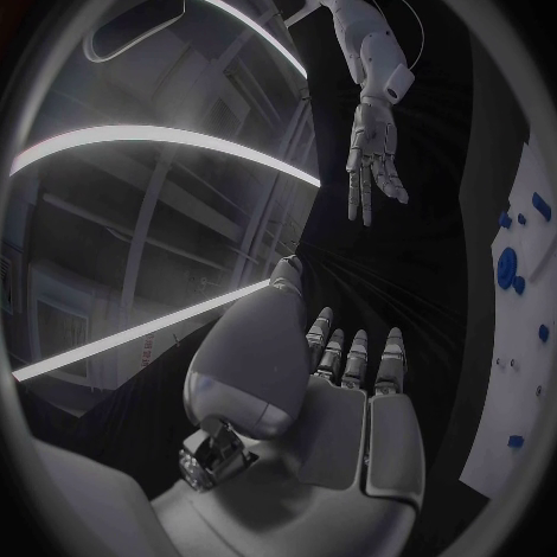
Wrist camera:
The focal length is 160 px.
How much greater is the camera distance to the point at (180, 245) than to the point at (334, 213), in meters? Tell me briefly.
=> 0.64 meters more distance.
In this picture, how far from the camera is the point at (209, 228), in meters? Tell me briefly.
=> The camera is 2.20 meters from the point at (209, 228).
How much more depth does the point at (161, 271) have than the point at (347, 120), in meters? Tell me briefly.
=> Approximately 0.95 meters.
